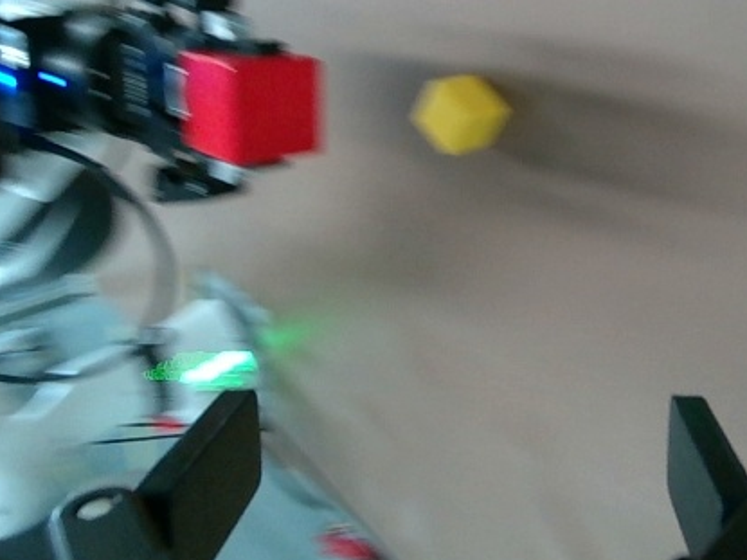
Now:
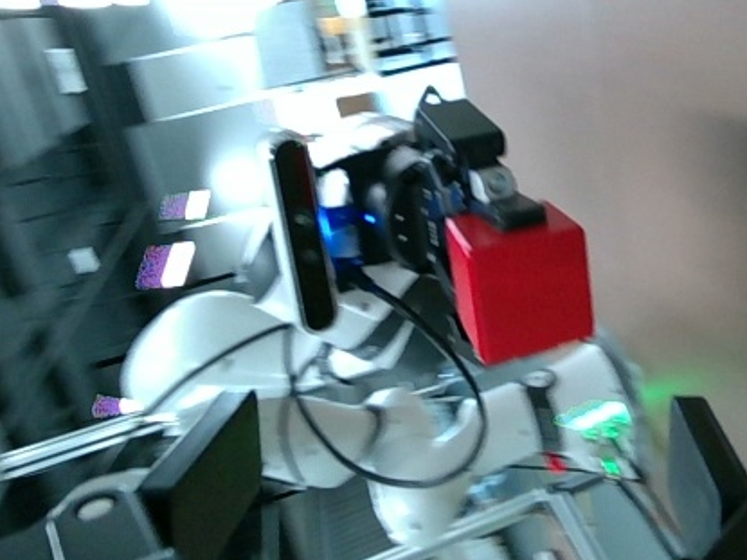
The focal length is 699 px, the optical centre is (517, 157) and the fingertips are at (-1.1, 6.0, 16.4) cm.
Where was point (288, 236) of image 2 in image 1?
out of view
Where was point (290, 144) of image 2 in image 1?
out of view
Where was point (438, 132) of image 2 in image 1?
out of view
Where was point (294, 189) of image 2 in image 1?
out of view
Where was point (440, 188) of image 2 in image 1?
[155, 39]
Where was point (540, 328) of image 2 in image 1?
[281, 140]
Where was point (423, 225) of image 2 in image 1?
[128, 83]
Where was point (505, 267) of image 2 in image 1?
[258, 82]
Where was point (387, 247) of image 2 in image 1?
[75, 110]
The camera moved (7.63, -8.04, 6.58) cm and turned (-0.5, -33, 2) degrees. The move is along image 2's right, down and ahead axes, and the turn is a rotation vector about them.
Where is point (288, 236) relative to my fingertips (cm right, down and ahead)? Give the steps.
In image 1: out of view, so can't triangulate
Depth ≈ 38.9 cm
Right of the camera = (x − centre x) × depth / focal length = (288 − 517) × 38.9 / 699 = -12.7 cm
Down from the camera = (y − centre y) × depth / focal length = (236 − 157) × 38.9 / 699 = 4.4 cm
From the fingertips = (right, down, depth) − fingertips = (-12.7, 4.4, 38.9) − (-1.1, 6.0, 16.4) = (-11.6, -1.6, 22.5) cm
If I closed now, would that point be between the fingertips? no
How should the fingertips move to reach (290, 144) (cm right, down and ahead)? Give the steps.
In image 1: out of view, so can't triangulate
Depth ≈ 38.2 cm
Right of the camera = (x − centre x) × depth / focal length = (290 − 517) × 38.2 / 699 = -12.4 cm
Down from the camera = (y − centre y) × depth / focal length = (144 − 157) × 38.2 / 699 = -0.7 cm
From the fingertips = (right, down, depth) − fingertips = (-12.4, -0.7, 38.2) − (-1.1, 6.0, 16.4) = (-11.3, -6.7, 21.8) cm
If I closed now, would that point be between the fingertips? no
